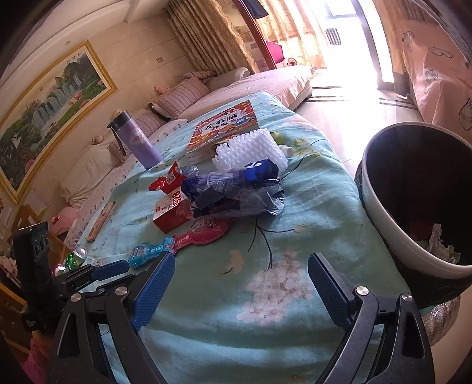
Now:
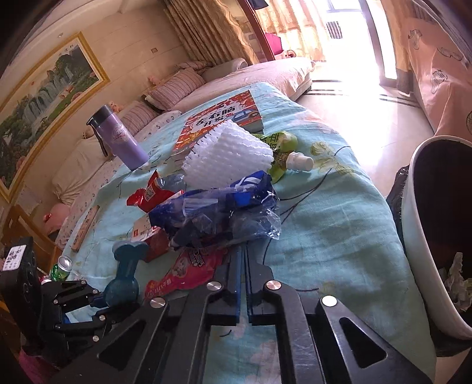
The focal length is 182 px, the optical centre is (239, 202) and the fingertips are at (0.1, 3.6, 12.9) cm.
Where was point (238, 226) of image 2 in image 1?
[245, 195]
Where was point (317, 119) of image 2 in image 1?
[302, 121]
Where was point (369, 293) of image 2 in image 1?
[331, 230]
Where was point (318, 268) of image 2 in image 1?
[294, 217]
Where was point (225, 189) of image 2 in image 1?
[239, 168]
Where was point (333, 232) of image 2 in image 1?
[305, 194]
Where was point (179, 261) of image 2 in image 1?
[197, 223]
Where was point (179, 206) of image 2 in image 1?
[205, 177]
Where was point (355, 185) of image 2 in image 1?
[323, 163]
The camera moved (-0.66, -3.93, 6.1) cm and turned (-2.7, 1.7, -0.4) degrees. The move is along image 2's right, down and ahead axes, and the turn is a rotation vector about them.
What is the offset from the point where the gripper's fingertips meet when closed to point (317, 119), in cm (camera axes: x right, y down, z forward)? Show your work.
Same point in image 1: (302, 121)
Lens distortion: too large to triangulate
Estimated depth ≈ 23.2 cm
Right of the camera ≈ 11.6 cm
Down from the camera ≈ -12.4 cm
From the fingertips = (right, down, depth) - fingertips = (11.6, -12.4, 23.2) - (0.1, 3.6, 12.9) = (11.5, -16.0, 10.3) cm
Would closing now pinch that exact spot? no
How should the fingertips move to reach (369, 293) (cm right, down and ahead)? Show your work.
Same point in image 1: (331, 230)
Lens distortion: too large to triangulate
Estimated depth ≈ 8.2 cm
Right of the camera ≈ 8.2 cm
Down from the camera ≈ 5.7 cm
From the fingertips = (right, down, depth) - fingertips = (8.2, 5.7, 8.2) - (0.1, 3.6, 12.9) = (8.1, 2.1, -4.7) cm
Would closing now pinch that exact spot? no
